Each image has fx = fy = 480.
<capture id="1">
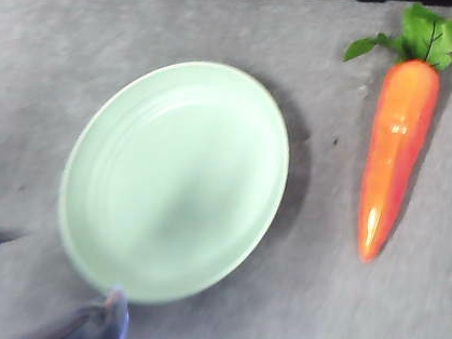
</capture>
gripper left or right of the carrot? left
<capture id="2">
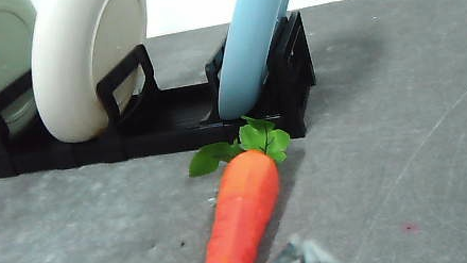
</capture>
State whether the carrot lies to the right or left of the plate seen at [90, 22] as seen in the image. right
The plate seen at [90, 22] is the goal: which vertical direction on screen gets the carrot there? up
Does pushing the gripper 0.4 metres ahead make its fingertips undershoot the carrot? no
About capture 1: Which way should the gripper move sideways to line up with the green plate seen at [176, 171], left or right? left
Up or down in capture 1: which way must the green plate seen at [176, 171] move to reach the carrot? up
